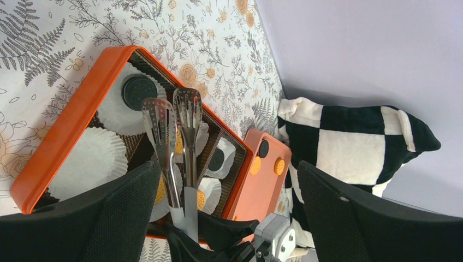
To make 'the white paper liner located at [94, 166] is ___ the camera than the black cookie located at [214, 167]' true, which would you put in the blank, farther from or closer to?
Answer:
closer to
Which appears later when sweeping across the photo from right to left, the black cookie or the white paper liner?
Answer:
the white paper liner
From the camera's angle, does the white paper liner head right if it's pushed away from the black cookie?
Answer:
no
In a depth map coloured red for near and blue for far, would the black cookie be redder than the white paper liner?
Answer:
no
